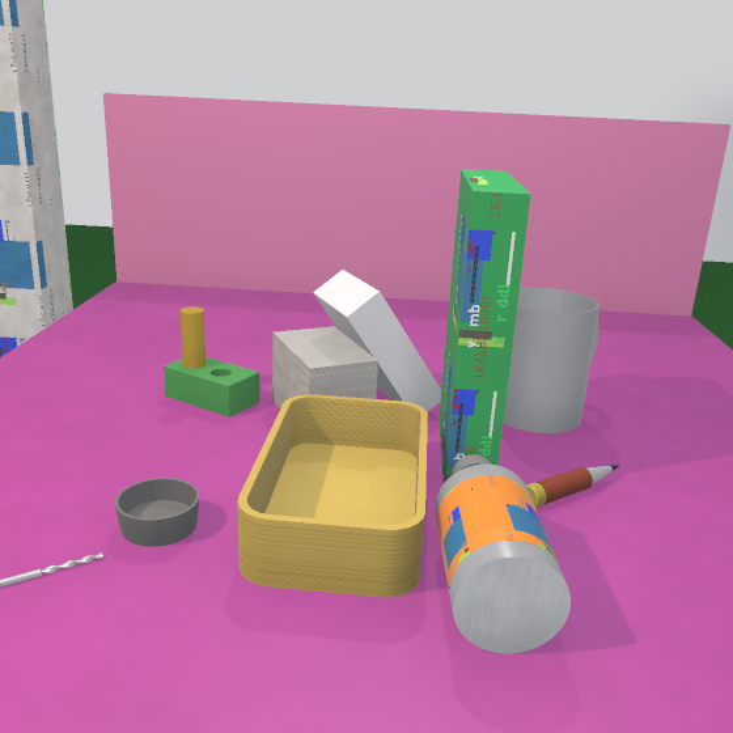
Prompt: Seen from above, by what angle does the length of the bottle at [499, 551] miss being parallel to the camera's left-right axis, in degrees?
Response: Around 89°.

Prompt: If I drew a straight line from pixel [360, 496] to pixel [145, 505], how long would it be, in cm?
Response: Around 15 centimetres.

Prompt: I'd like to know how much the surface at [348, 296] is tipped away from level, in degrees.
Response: Around 35°.

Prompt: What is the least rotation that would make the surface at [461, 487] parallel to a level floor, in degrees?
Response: Around 37°.

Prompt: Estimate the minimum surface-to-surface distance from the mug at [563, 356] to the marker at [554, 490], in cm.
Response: Around 8 centimetres.

